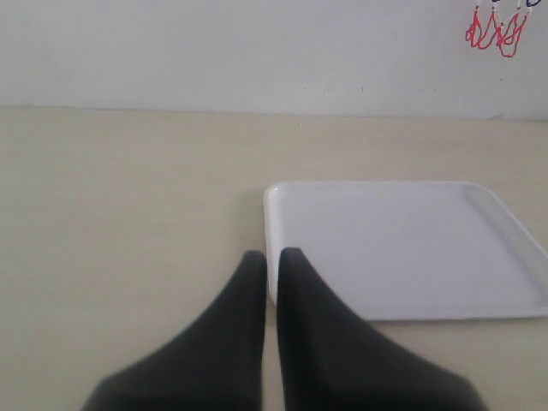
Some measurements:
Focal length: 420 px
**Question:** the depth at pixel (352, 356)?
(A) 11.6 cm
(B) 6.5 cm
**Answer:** B

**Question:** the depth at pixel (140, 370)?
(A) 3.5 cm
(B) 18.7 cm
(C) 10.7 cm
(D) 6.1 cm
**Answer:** D

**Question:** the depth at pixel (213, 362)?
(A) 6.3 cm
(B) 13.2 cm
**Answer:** A

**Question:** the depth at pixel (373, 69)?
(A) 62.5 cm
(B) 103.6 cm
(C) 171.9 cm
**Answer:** A

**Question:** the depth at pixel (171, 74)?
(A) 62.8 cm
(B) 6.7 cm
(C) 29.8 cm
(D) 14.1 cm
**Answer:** A

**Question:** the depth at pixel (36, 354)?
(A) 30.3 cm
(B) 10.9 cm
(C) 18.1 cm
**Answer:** A

